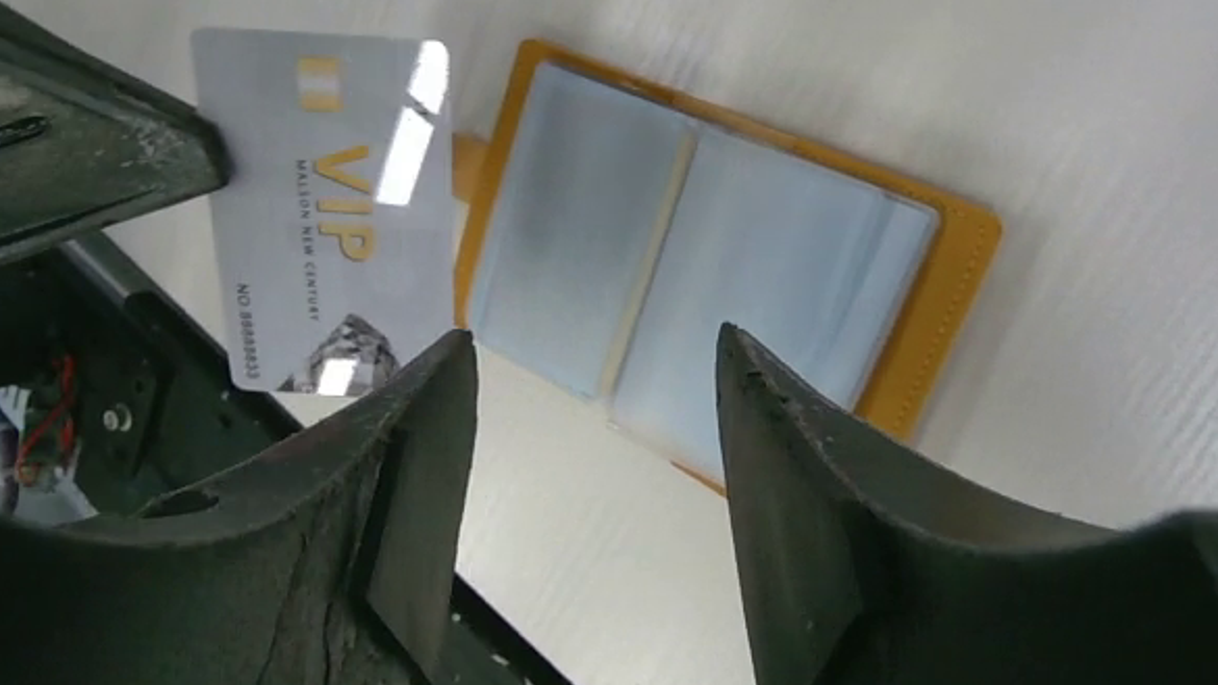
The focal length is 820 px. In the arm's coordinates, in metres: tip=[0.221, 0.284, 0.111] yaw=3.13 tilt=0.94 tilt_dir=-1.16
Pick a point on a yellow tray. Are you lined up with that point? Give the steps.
Yellow tray: pixel (898, 390)
Where the gripper would land if lowered vertically: (755, 297)
Gap right in the image ≈ 0.039 m
Gap up in the image ≈ -0.021 m
Image right, in the arm's axes = (cos(yaw), sin(yaw)) = (cos(3.13), sin(3.13)) = (-1.000, 0.012)
Image up, in the arm's axes = (-sin(yaw), cos(yaw)) = (-0.012, -1.000)
Move = gap right × image right + gap up × image up = 0.039 × (-1.000, 0.012) + (-0.021) × (-0.012, -1.000) = (-0.039, 0.021) m
Goal = tip + move = (0.221, 0.284) + (-0.039, 0.021) = (0.182, 0.305) m
Length of the move = √((-0.039)² + 0.021²) = 0.044 m
Lined up (within 0.02 m)? 0.044 ≥ 0.02, so no
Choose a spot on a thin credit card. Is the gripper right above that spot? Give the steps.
Thin credit card: pixel (334, 213)
Where the gripper would land if lowered vertically: (755, 297)
Gap right in the image ≈ -0.059 m
Gap up in the image ≈ 0.023 m
Image right, in the arm's axes = (cos(yaw), sin(yaw)) = (cos(3.13), sin(3.13)) = (-1.000, 0.012)
Image up, in the arm's axes = (-sin(yaw), cos(yaw)) = (-0.012, -1.000)
Move = gap right × image right + gap up × image up = -0.059 × (-1.000, 0.012) + 0.023 × (-0.012, -1.000) = (0.059, -0.024) m
Goal = tip + move = (0.221, 0.284) + (0.059, -0.024) = (0.280, 0.260) m
Length of the move = √(0.059² + (-0.024)²) = 0.064 m
Lined up (within 0.02 m)? 0.064 ≥ 0.02, so no
